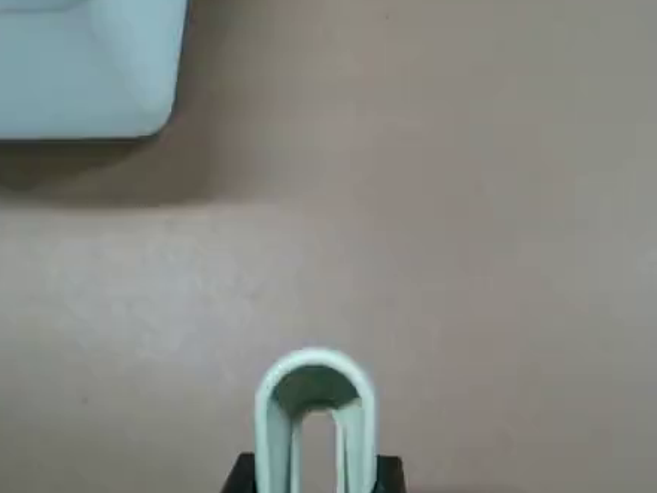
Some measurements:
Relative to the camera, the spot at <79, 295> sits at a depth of 0.270 meters.
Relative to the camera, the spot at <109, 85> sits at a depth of 0.257 meters.
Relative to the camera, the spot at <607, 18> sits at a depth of 0.317 meters.
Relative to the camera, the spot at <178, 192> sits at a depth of 0.289 meters.
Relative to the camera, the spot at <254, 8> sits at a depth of 0.333 meters.
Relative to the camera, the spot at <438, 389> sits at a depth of 0.243 meters.
